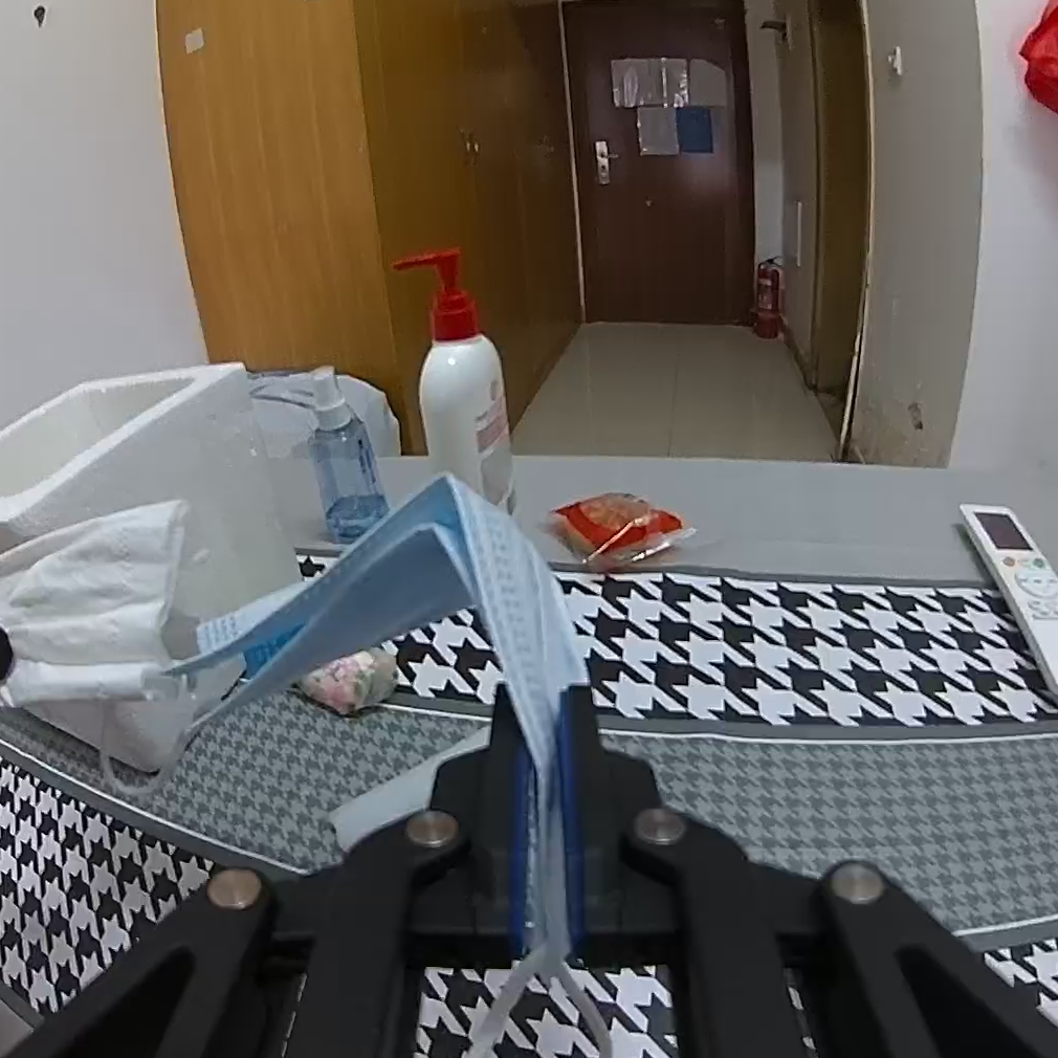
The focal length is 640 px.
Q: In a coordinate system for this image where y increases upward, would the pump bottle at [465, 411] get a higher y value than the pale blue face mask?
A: yes
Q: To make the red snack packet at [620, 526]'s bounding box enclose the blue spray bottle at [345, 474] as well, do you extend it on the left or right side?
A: left
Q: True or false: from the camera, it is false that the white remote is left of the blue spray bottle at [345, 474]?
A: true
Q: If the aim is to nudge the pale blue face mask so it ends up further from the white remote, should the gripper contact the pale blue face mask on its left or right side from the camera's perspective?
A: right
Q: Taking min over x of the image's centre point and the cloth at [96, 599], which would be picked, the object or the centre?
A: the object
